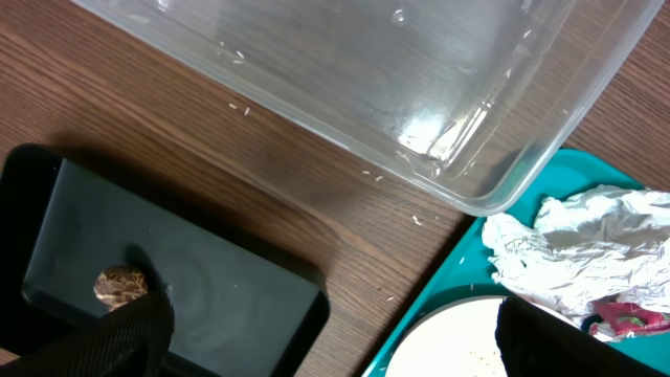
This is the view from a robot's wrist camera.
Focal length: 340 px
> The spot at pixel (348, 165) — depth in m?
0.280
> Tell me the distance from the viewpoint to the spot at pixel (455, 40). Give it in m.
0.252
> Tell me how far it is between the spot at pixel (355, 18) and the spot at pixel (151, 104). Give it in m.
0.177
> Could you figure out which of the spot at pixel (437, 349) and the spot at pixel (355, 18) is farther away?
spot at pixel (437, 349)
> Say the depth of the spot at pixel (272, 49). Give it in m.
0.261
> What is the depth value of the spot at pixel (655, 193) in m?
0.252
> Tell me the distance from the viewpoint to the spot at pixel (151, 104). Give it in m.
0.276
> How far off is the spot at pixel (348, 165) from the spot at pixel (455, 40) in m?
0.124
